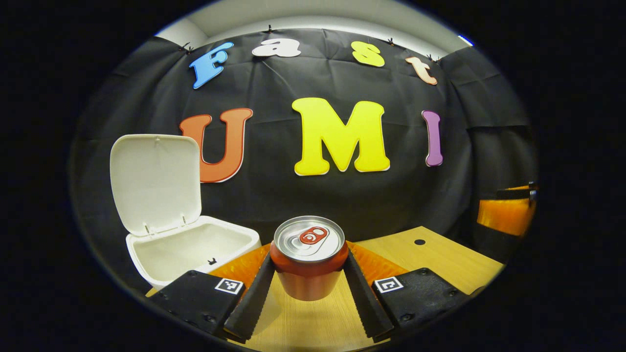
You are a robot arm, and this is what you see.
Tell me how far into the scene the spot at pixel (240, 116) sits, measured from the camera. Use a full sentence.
Measured from the camera, the spot at pixel (240, 116) is 44.7 cm away.
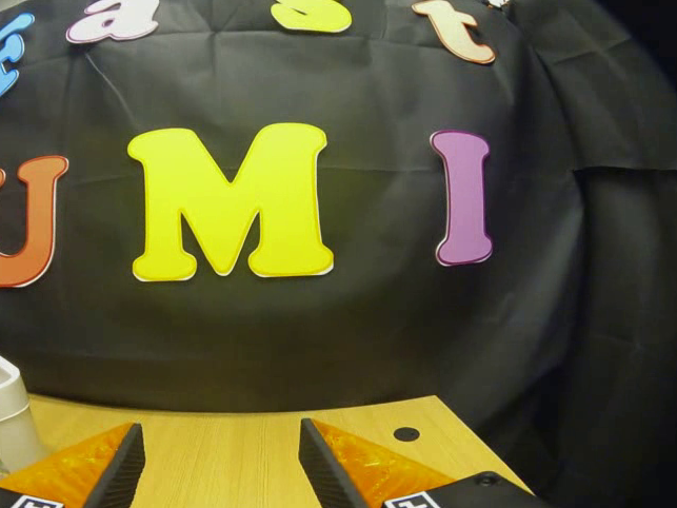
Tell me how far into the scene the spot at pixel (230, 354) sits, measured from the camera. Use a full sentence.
Measured from the camera, the spot at pixel (230, 354) is 63.8 cm away.
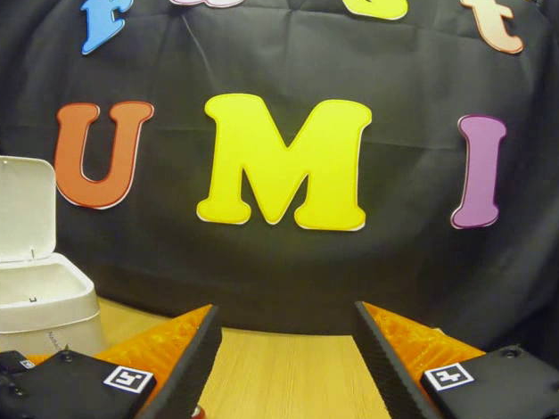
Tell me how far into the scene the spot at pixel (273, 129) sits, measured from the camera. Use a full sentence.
Measured from the camera, the spot at pixel (273, 129) is 62.3 cm away.
